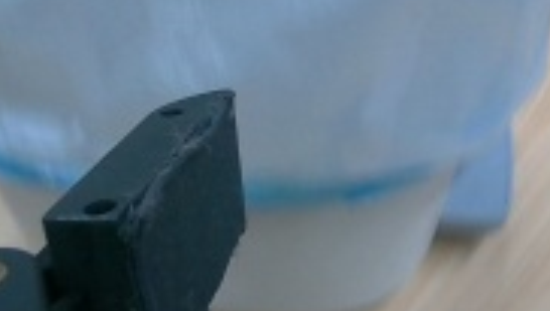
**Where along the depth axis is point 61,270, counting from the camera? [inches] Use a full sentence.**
The distance from the camera to point 61,270 is 3.1in.

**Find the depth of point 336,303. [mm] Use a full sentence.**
Point 336,303 lies at roughly 265mm from the camera.

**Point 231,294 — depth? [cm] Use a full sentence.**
Point 231,294 has a depth from the camera of 26.2cm.

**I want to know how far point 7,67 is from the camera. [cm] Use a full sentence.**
The range from the camera to point 7,67 is 16.1cm.

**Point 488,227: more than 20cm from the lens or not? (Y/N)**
Y

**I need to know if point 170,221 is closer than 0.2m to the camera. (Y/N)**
Y

